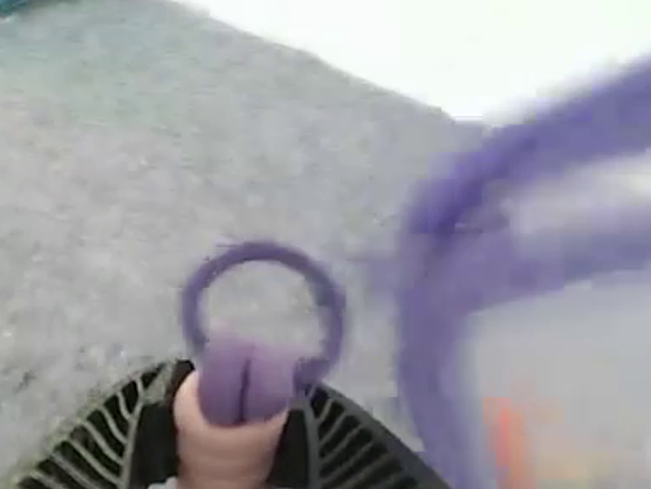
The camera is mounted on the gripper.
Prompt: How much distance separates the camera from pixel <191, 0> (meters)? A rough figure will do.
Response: The camera is 0.60 meters from pixel <191, 0>.

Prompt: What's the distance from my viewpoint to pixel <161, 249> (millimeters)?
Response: Depth: 373 millimeters.

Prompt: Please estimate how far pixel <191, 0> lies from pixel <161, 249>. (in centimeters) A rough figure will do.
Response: Somewhere around 30 centimeters.

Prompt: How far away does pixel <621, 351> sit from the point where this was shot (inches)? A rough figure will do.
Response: 14 inches or so.

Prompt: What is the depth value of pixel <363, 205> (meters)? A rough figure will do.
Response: 0.42 meters or so.

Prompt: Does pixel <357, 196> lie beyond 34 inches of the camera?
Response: No.

